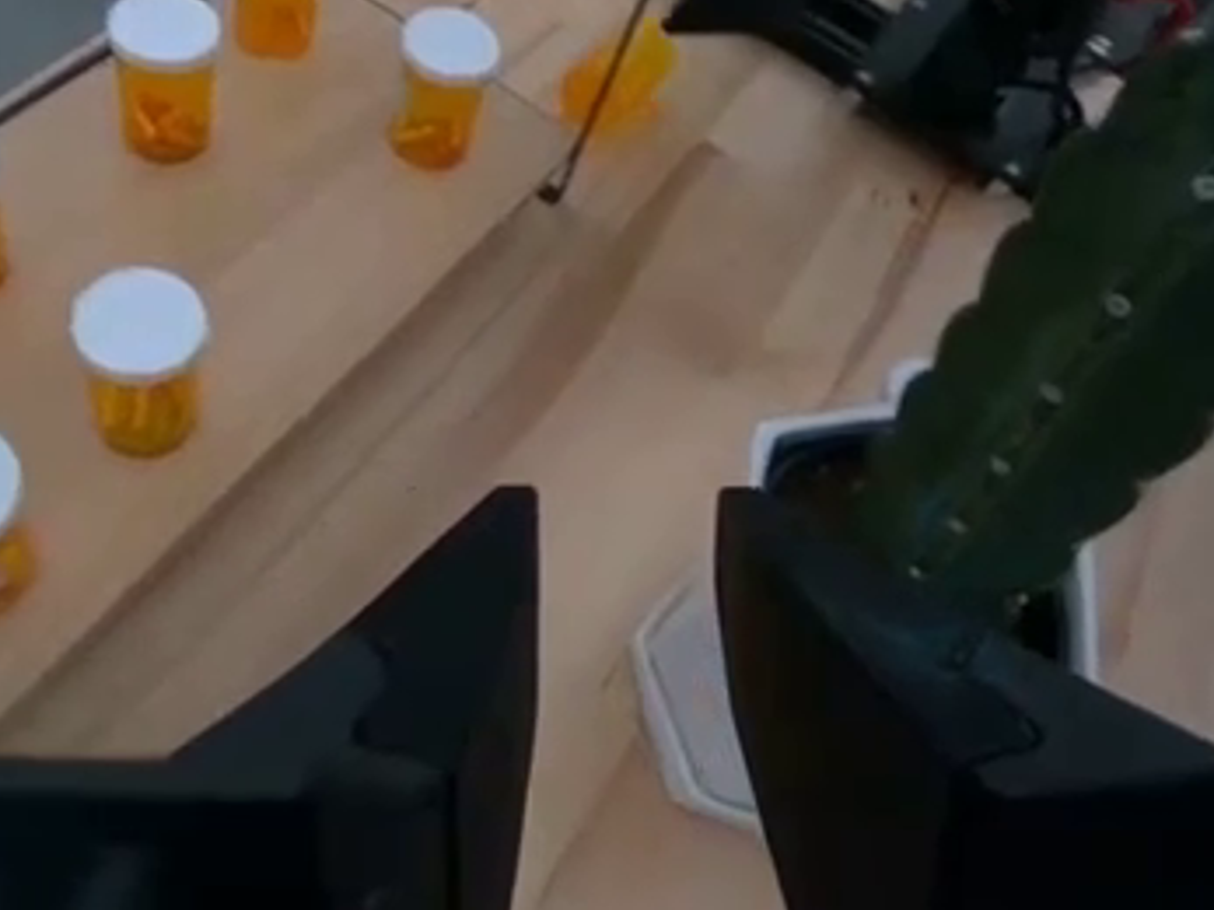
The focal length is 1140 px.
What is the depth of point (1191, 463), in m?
0.637
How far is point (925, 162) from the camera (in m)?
0.726
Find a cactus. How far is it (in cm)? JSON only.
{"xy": [1180, 250], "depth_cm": 23.9}
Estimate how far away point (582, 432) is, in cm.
54.5
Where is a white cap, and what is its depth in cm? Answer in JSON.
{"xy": [138, 309], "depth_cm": 39.3}
